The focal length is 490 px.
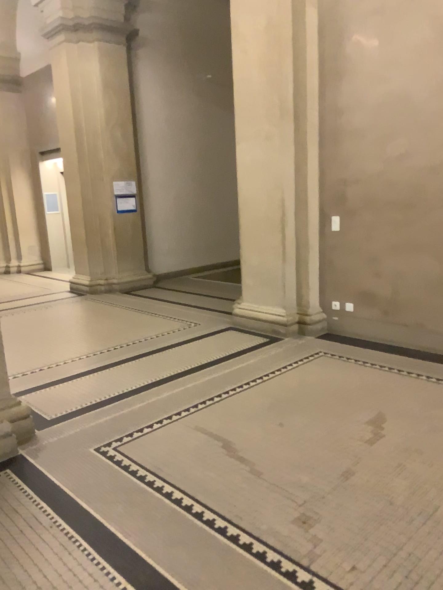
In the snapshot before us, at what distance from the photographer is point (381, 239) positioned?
183 inches

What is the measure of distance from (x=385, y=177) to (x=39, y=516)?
12.7 feet

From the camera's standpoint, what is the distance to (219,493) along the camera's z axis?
8.09ft

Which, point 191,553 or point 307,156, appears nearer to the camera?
point 191,553

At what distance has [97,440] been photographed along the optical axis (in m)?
3.07

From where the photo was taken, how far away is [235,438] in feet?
9.86

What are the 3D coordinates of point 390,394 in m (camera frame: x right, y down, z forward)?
(1.24, 0.77, 3.54)

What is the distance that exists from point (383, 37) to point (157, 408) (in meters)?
3.71

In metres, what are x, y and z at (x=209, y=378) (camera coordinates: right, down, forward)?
(-0.09, 0.74, 4.02)

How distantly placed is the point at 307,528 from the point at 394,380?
193cm

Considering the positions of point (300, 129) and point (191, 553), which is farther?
point (300, 129)

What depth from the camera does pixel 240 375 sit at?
4.04 metres

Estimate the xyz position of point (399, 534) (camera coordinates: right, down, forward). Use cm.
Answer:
(78, 107, 211)

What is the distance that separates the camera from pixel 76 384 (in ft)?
13.1

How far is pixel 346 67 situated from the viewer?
4.58 metres

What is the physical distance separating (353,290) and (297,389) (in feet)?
5.48

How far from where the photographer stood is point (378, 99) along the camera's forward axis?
441 cm

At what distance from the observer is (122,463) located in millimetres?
2785

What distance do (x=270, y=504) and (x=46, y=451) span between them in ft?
4.73

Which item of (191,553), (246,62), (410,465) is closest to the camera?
(191,553)

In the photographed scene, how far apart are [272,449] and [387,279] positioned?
96.8 inches

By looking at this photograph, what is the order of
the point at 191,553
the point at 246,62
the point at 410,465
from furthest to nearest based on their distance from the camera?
the point at 246,62, the point at 410,465, the point at 191,553
